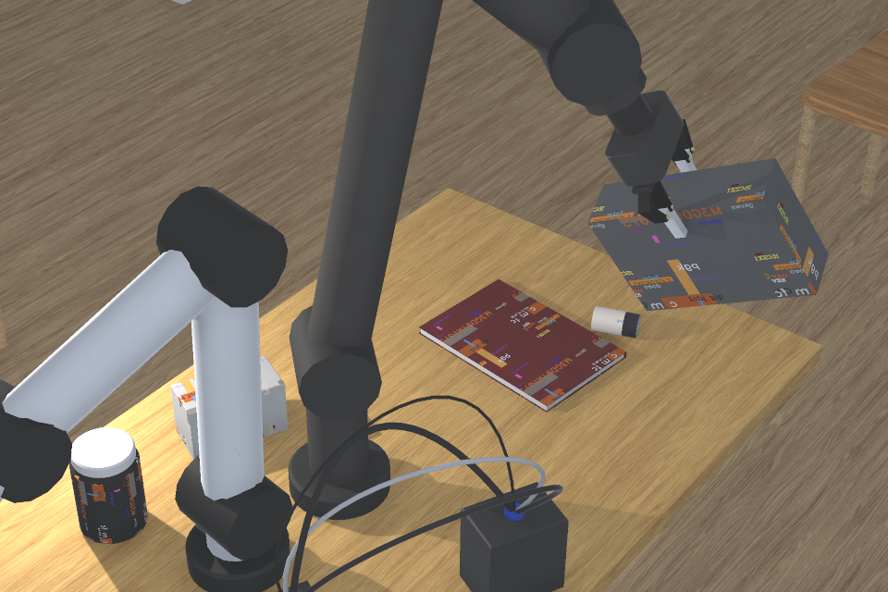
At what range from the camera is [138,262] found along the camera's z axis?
3722mm

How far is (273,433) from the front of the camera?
199.0 centimetres

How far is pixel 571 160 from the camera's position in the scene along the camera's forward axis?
161.25 inches

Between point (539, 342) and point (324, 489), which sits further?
point (539, 342)

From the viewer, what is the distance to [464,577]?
5.861 ft

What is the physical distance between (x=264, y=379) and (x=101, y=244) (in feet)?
6.305

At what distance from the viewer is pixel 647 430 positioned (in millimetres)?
2002

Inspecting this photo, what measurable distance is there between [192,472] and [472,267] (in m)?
0.659

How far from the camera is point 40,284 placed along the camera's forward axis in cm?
364.9

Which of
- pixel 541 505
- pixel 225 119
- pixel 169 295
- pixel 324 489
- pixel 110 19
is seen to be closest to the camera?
pixel 169 295

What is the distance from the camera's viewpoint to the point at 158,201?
393.0cm

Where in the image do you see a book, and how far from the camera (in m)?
(523, 344), 2.122 m

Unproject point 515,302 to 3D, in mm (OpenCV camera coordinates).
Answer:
(98, 9, 2196)

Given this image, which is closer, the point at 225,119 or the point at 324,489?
the point at 324,489

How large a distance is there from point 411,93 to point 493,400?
0.577m

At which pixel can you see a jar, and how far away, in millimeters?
(108,486), 1778 millimeters

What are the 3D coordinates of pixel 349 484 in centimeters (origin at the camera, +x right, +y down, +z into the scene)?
(-11.0, 21.8, 186.9)

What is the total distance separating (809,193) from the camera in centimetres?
397.8

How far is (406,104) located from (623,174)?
255mm
